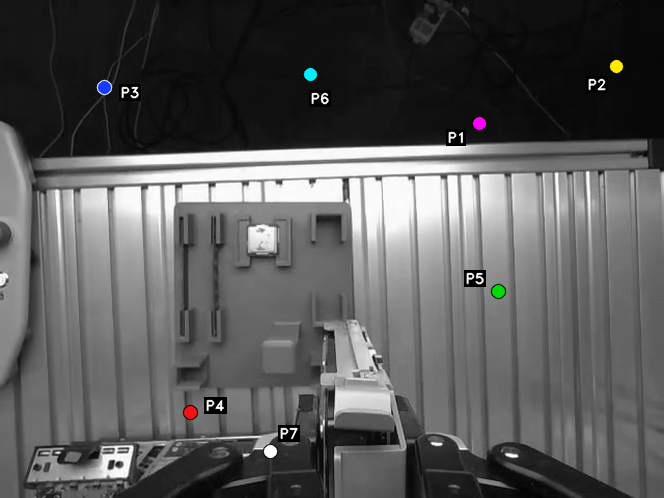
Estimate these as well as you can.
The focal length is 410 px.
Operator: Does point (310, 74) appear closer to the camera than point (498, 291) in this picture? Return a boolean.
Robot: false
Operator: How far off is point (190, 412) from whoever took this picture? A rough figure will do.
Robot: about 19 inches
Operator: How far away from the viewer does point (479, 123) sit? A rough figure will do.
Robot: about 52 inches
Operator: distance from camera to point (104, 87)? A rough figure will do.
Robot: about 52 inches
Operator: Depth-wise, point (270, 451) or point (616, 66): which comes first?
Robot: point (270, 451)
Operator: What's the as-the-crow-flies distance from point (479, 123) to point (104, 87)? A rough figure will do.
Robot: about 48 inches
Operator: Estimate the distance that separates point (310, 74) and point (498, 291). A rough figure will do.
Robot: about 41 inches
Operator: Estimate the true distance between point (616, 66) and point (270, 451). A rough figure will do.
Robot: about 67 inches
